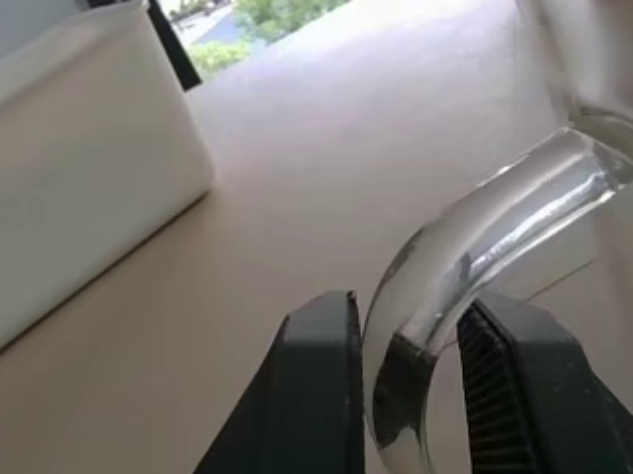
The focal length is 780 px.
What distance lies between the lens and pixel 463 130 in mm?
292

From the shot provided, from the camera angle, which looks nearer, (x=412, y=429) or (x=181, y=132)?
(x=412, y=429)

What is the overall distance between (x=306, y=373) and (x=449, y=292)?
2.8 centimetres

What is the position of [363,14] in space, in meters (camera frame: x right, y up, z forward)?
(0.030, 0.138, 0.483)

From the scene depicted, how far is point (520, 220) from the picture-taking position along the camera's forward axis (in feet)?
0.35

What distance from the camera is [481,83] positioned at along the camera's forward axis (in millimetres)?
318

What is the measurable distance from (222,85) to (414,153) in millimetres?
289

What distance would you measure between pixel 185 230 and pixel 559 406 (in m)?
0.29

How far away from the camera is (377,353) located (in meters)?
0.09

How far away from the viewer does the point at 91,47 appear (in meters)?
0.30

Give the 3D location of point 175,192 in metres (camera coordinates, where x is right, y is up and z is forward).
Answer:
(-0.060, 0.020, 0.339)

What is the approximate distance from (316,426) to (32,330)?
0.965 ft

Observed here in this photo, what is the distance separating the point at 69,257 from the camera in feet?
1.03

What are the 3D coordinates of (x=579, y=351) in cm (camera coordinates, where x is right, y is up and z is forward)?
(2.6, -1.1, 7.6)

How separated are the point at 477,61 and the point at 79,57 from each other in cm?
16.5

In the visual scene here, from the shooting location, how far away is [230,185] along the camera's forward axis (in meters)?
0.37

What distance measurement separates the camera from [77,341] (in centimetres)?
31.0

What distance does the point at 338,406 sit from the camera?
2.75 inches
